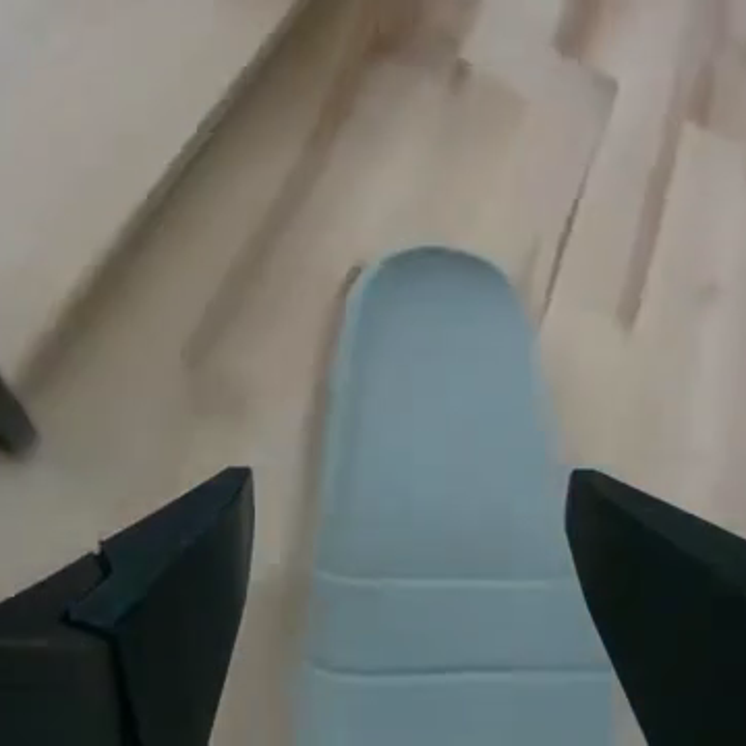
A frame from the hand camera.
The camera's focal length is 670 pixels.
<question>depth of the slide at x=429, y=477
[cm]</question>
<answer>around 24.3cm</answer>
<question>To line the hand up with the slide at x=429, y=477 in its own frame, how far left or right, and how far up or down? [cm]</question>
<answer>right: 1.7cm, down: 6.1cm</answer>
